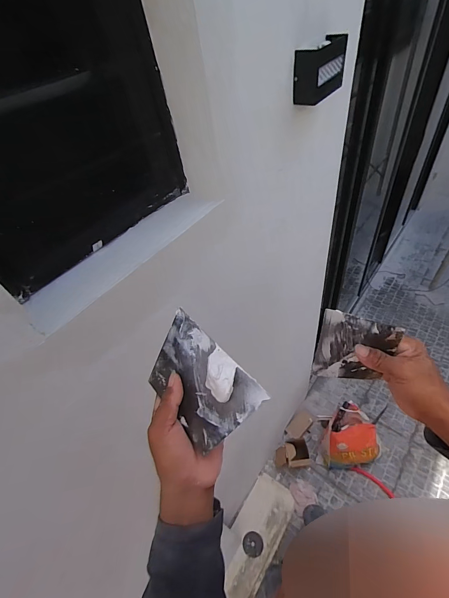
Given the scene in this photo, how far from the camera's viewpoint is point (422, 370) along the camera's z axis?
348mm

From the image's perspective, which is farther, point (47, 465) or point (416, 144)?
point (416, 144)

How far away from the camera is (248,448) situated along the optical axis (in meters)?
1.737

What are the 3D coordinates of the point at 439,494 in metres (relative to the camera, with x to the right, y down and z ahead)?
(1.242, 1.134, 1.725)

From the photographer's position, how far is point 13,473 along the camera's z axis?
25.9cm

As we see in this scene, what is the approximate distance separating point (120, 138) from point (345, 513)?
6.862ft

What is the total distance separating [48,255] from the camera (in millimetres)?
403

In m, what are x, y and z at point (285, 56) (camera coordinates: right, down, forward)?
(0.103, -0.411, 0.505)

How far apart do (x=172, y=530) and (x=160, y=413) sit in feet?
0.367

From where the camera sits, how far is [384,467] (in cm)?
182.7

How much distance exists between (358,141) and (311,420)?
168.0 cm

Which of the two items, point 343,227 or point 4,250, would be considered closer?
point 4,250

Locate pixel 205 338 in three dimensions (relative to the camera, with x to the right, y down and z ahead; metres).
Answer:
(-0.021, 0.043, 0.329)

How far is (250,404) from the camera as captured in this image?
28.5 centimetres

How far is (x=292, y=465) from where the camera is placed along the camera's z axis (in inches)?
67.91

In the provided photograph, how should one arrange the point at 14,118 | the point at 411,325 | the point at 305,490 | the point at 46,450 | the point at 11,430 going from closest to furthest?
the point at 11,430 < the point at 46,450 < the point at 14,118 < the point at 305,490 < the point at 411,325

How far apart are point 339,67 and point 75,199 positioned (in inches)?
21.16

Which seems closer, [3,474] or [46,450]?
[3,474]

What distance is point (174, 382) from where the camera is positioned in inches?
12.79

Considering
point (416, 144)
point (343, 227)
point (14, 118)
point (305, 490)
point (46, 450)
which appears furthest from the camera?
point (416, 144)

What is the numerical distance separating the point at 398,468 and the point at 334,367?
1877 millimetres

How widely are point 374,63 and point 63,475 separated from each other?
1401mm

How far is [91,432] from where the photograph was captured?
1.300 feet
